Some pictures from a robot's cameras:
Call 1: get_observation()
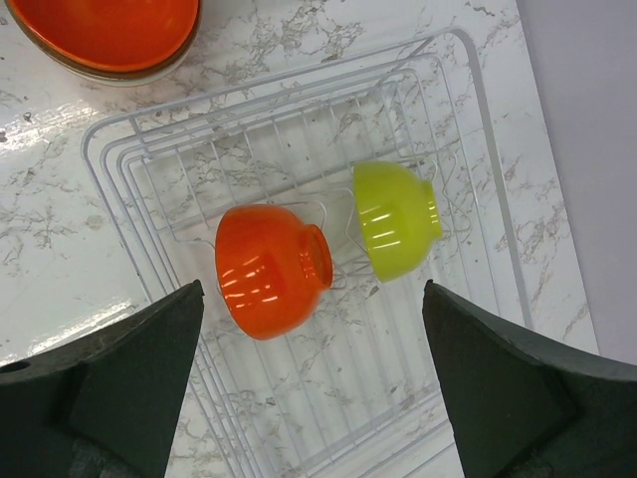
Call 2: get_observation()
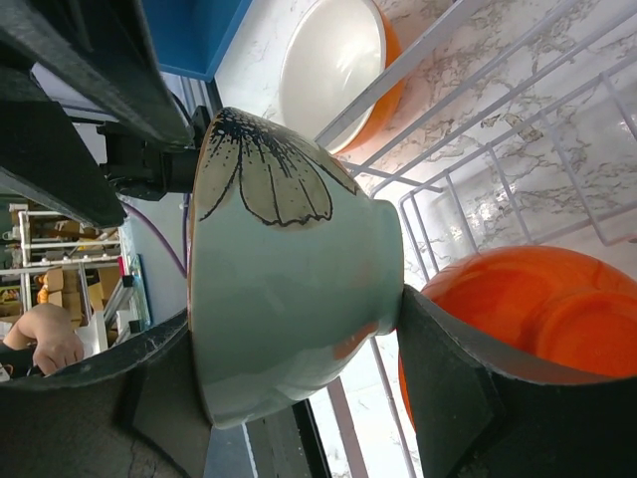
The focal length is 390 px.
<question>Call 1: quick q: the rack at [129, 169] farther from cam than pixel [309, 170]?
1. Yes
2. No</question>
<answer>2. No</answer>
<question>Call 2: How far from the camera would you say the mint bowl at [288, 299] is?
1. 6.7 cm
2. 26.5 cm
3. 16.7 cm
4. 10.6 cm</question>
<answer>4. 10.6 cm</answer>
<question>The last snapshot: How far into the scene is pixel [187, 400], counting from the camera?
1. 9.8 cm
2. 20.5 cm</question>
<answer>1. 9.8 cm</answer>
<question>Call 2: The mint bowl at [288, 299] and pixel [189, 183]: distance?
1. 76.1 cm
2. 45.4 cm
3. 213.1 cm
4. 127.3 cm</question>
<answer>2. 45.4 cm</answer>
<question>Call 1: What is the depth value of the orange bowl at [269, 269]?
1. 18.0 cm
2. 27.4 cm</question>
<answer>2. 27.4 cm</answer>
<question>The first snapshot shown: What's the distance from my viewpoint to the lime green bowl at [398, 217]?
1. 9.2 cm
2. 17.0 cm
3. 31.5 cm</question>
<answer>3. 31.5 cm</answer>
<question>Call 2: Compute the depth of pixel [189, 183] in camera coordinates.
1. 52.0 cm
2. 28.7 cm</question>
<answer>1. 52.0 cm</answer>
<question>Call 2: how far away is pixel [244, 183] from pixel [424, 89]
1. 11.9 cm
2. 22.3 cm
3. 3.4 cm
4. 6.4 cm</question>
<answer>2. 22.3 cm</answer>
